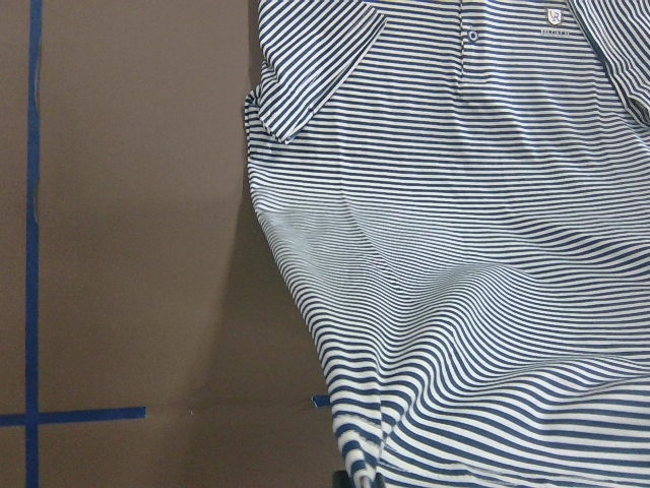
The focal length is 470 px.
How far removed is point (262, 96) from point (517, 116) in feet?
0.831

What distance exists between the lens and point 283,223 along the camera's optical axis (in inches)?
15.86

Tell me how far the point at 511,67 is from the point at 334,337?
14.49 inches

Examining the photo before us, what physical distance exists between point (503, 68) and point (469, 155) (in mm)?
95

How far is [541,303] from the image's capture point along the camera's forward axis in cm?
41.1

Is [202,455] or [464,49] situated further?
[464,49]

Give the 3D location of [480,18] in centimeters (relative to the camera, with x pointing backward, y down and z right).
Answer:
(-46.6, -22.5, 15.4)

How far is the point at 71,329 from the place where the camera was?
405 mm

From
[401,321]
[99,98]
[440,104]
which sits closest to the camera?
[401,321]

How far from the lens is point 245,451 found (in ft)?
1.393

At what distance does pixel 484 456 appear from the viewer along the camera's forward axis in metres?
0.234

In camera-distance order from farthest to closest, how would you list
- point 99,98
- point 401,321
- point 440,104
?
point 440,104 > point 99,98 > point 401,321

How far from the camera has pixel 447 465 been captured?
224 millimetres

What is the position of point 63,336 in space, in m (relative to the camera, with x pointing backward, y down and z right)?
(-0.404, 0.076, -0.224)

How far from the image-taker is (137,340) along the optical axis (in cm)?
41.4

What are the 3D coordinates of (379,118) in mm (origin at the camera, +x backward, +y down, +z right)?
(-451, -122, 51)

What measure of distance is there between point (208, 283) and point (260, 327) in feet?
0.203

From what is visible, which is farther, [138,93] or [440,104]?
[440,104]

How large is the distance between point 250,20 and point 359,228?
0.714ft

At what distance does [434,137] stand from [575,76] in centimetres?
16.7

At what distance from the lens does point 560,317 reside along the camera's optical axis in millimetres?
402

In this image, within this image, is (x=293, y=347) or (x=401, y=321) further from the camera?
(x=293, y=347)

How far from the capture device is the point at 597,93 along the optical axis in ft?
1.601
